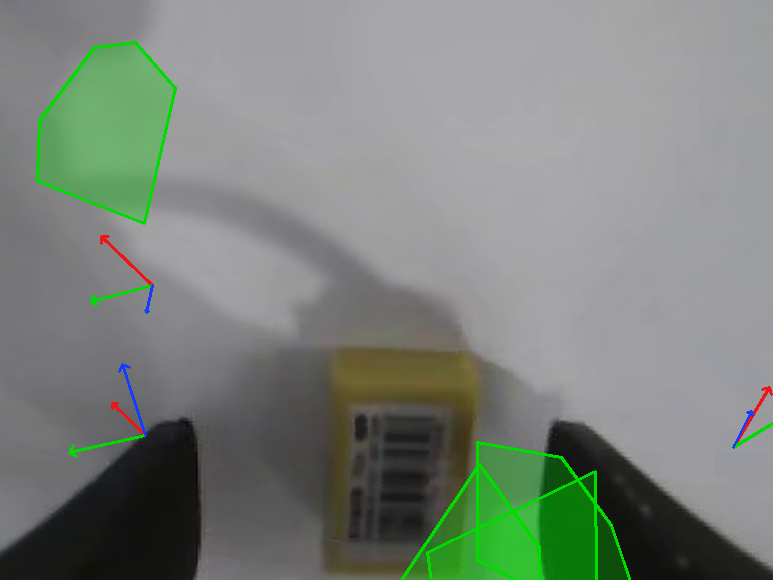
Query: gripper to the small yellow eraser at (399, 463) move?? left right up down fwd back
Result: right by 0.004 metres, up by 0.006 metres, forward by 0.001 metres
